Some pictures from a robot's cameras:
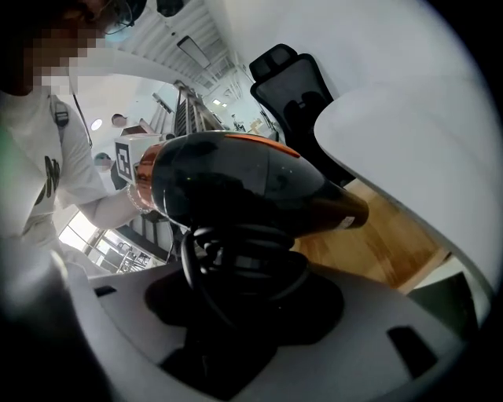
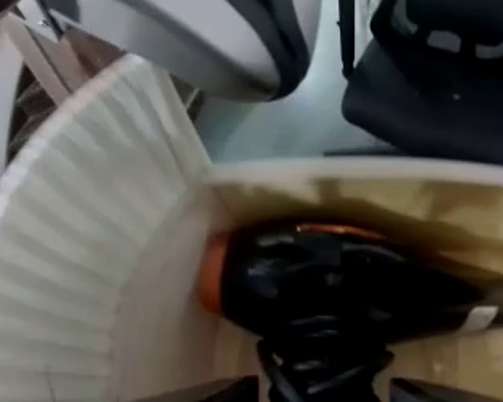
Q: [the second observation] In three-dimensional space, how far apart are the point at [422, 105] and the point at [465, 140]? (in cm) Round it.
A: 12cm.
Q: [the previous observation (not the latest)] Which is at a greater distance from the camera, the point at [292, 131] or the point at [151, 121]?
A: The point at [151, 121].
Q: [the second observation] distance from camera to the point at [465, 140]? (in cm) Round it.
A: 36cm.
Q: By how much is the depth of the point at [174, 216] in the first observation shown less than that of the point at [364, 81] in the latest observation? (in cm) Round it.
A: 44cm.
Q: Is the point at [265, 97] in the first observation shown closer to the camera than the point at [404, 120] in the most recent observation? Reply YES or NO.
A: NO.
